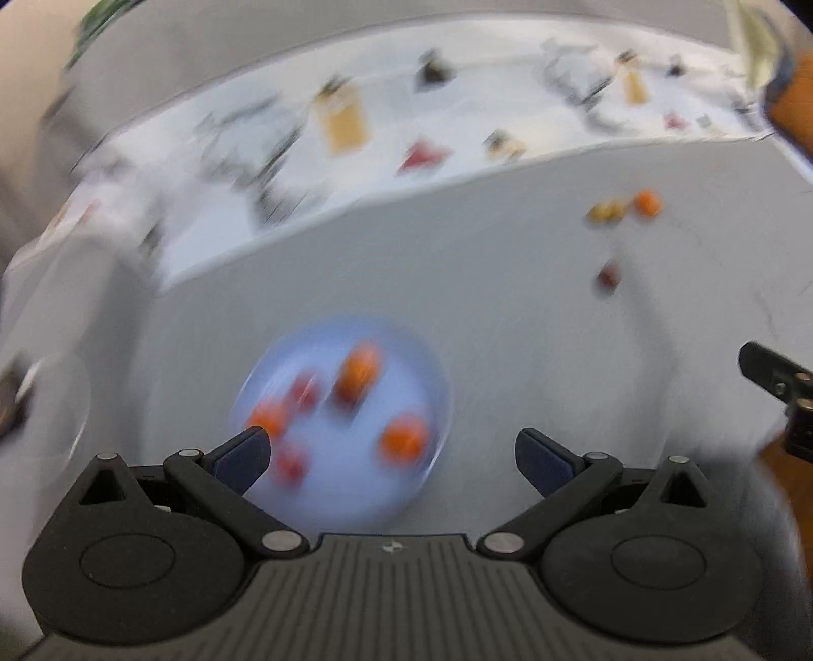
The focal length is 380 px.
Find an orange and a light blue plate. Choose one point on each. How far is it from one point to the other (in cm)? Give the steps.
Orange: at (405, 439), depth ≈ 29.9 cm
Light blue plate: at (348, 492), depth ≈ 30.1 cm
Difference in the image plane ≈ 6.8 cm
Depth difference = 30.1 - 29.9 = 0.2 cm
Straight-line distance = sqrt(difference in the image plane^2 + depth difference^2) = sqrt(6.8^2 + 0.2^2) = 6.8 cm
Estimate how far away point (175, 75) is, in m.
0.420
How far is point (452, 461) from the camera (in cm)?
30.6
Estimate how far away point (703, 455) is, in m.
0.250
